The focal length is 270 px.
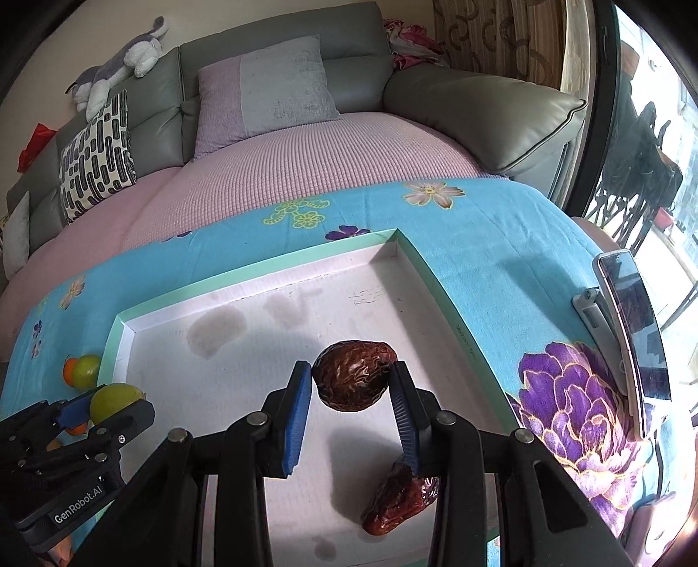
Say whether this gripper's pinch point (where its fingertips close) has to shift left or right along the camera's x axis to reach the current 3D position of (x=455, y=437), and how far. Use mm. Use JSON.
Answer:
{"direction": "right", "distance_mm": 30}

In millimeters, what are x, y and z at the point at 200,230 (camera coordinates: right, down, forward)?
(-196, -92, 311)

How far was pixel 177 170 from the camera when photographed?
2.271 feet

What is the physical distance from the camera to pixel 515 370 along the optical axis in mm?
155

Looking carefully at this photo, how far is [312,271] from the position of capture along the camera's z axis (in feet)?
0.741

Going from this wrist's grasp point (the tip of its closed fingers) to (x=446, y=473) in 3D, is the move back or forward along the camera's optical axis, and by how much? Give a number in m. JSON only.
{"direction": "back", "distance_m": 0.075}

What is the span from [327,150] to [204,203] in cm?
22.8

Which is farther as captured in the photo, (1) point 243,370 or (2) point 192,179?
(2) point 192,179

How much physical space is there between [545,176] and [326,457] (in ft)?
1.943

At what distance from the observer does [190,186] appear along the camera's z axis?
426mm

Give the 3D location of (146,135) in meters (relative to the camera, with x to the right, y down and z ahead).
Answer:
(-0.699, -0.570, 0.596)

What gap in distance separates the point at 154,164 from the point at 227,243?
764mm

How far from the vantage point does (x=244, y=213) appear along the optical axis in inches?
12.64

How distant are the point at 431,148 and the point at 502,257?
288 mm

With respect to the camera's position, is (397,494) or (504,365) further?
(504,365)

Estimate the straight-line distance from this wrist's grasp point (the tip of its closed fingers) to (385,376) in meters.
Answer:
0.021

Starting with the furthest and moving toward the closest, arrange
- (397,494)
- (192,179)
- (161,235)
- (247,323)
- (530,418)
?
1. (192,179)
2. (161,235)
3. (247,323)
4. (530,418)
5. (397,494)

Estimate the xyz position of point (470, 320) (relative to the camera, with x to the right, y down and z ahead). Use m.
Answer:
(0.092, 0.015, 0.186)

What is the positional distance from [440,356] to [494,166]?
380 millimetres

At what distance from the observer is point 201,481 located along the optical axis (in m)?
0.057

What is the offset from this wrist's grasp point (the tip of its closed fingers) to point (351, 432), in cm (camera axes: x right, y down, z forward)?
(0.1, 4.3, 1.7)

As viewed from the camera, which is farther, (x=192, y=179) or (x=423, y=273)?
(x=192, y=179)

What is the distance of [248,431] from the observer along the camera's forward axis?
69mm

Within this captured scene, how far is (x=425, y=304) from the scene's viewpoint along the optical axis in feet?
0.646

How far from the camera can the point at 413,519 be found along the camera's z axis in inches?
4.27

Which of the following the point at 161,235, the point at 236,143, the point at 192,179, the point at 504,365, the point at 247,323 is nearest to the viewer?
the point at 504,365
